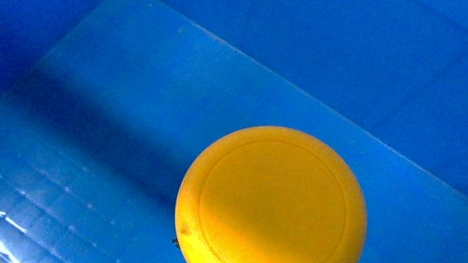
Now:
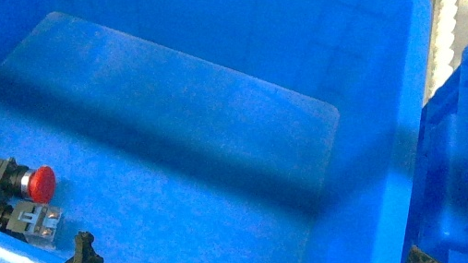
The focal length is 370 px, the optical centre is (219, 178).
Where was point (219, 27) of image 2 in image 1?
[365, 75]
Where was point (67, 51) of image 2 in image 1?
[137, 50]
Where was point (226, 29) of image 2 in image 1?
[375, 81]
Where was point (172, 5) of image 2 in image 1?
[306, 27]
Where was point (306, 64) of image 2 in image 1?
out of view
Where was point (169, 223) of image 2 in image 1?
out of view
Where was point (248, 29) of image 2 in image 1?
[412, 93]
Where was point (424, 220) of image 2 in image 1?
out of view
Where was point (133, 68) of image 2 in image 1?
[222, 95]
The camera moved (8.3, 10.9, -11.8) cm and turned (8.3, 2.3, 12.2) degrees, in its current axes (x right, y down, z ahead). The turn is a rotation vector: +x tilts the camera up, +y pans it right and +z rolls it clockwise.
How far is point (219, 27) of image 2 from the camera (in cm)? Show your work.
Same point in image 1: (365, 75)
Lens distortion: small
Corrected for the turn = (365, 75) rotated by (-8.3, -2.3, -12.2) degrees = (325, 106)
Disparity in x = 325 − 219 = 106 px
Pixels from centre = 325 − 219 = 106 px
Depth = (focal length × move right − pixels from centre × move ahead) ÷ disparity = (370 × 8.3 − 106 × (-11.8)) ÷ 106 = (3071 − (-1250.8)) ÷ 106 = 4321.8 ÷ 106 = 40.8 cm
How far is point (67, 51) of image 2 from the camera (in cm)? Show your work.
Same point in image 1: (137, 50)
Lens distortion: small
Corrected for the turn = (137, 50) rotated by (-8.3, -2.3, -12.2) degrees = (105, 127)
Disparity in y = 127 − 51 = 76 px
Pixels from centre = 127 − 178 = -51 px
Depth = (focal length × move down − pixels from centre × move ahead) ÷ disparity = (370 × 10.9 − (-51) × (-11.8)) ÷ 76 = (4033 − 601.8) ÷ 76 = 3431.2 ÷ 76 = 45.1 cm
